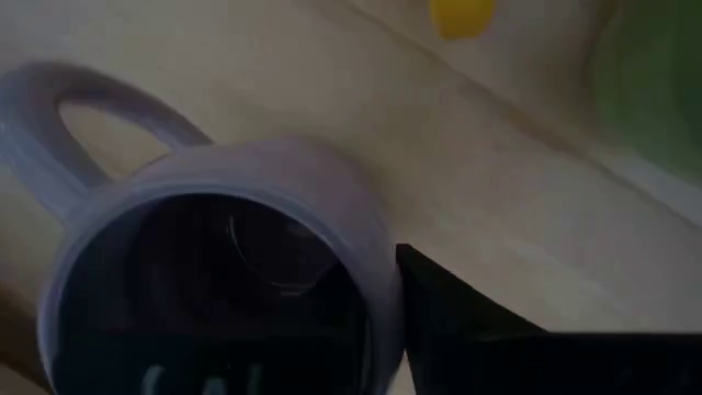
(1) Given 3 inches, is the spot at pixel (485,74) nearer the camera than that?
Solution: no
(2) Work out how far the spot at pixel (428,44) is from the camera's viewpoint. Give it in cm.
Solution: 16.6 centimeters
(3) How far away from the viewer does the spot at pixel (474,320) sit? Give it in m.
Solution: 0.061 meters
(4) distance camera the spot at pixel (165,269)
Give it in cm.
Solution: 11.8 centimeters
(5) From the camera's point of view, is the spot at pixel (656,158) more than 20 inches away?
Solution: no
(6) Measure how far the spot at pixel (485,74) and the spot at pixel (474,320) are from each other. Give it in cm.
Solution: 13.8 centimeters
